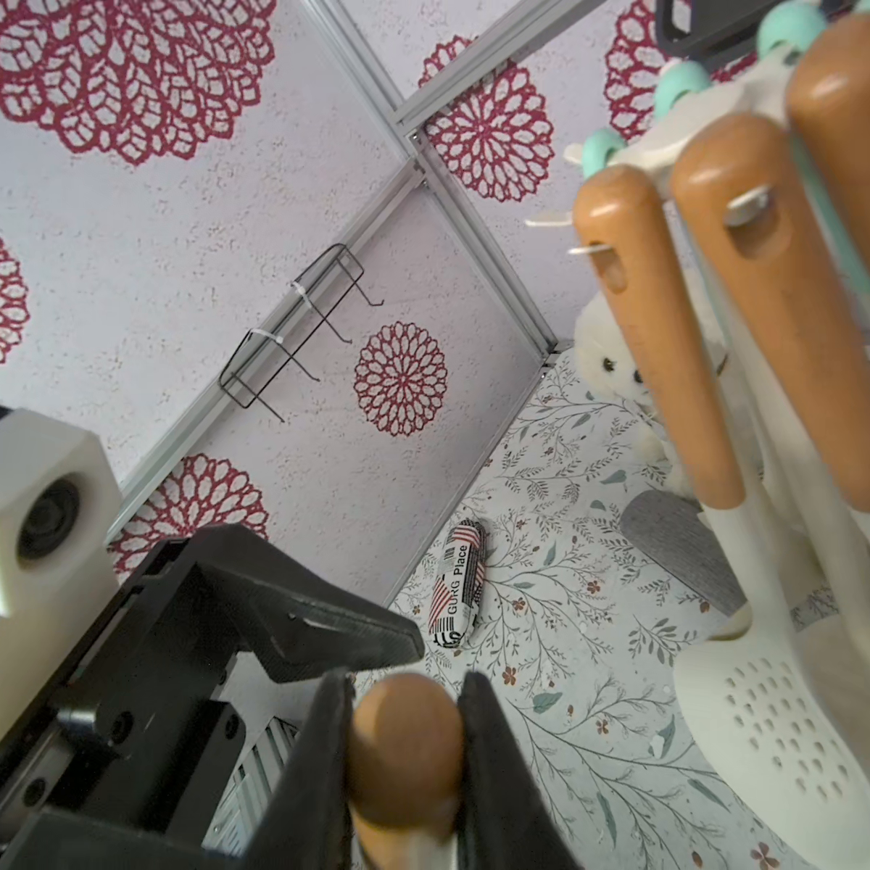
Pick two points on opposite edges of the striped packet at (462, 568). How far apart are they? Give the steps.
Physical size ≈ 15.8 cm
Edge pixels: (446, 648), (473, 520)
Size in pixels = sqrt((473 - 446)^2 + (648 - 520)^2) = 131 px
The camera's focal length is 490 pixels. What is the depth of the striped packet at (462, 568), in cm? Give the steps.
Depth = focal length * physical size / size in pixels = 490 * 15.8 / 131 = 59.1 cm
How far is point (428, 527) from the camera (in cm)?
84.0
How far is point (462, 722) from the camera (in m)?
0.080
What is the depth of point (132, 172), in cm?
56.6
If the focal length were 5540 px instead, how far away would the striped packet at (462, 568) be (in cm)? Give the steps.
Depth = focal length * physical size / size in pixels = 5540 * 15.8 / 131 = 668.2 cm
